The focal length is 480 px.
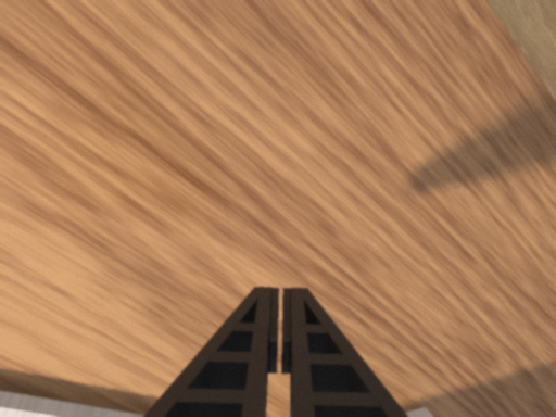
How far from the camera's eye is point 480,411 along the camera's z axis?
0.815ft

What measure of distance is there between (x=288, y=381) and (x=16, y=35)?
16.1 centimetres

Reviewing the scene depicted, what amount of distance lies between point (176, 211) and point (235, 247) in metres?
0.026

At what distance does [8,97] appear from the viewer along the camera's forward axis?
0.469 ft

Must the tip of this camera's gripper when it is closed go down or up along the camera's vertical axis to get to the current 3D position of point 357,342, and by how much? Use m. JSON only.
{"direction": "down", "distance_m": 0.033}

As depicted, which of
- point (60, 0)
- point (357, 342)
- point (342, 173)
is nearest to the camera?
point (60, 0)

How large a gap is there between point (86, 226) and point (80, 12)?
0.067 metres

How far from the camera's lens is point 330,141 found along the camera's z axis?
0.591ft

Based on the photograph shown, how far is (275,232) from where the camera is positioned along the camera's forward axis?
0.601 feet

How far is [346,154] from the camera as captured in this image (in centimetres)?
18.4

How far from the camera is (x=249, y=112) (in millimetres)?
167

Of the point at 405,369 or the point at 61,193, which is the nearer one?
the point at 61,193

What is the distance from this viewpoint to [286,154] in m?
0.176

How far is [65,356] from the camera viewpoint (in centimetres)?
17.0

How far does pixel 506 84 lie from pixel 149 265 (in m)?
0.160

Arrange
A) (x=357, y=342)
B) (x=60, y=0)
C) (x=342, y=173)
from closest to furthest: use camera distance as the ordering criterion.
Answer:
(x=60, y=0) → (x=342, y=173) → (x=357, y=342)

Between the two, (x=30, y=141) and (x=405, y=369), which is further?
(x=405, y=369)

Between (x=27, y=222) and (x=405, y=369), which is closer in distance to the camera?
(x=27, y=222)

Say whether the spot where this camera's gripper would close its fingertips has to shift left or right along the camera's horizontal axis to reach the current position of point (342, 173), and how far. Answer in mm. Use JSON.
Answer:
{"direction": "right", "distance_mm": 24}

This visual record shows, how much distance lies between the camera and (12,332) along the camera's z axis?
0.162 metres

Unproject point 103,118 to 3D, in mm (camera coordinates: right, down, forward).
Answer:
(-56, -29, 153)

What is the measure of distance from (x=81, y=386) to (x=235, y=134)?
0.352 feet

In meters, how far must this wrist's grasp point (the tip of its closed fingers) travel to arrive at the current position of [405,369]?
0.119

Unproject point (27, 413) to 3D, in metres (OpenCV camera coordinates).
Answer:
(-0.084, 0.069, 0.161)

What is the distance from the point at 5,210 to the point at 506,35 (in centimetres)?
19.5

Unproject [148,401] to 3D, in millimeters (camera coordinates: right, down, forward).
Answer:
(-50, 75, 185)

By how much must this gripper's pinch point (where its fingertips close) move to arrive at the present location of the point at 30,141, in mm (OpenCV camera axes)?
(-77, -47, 15)
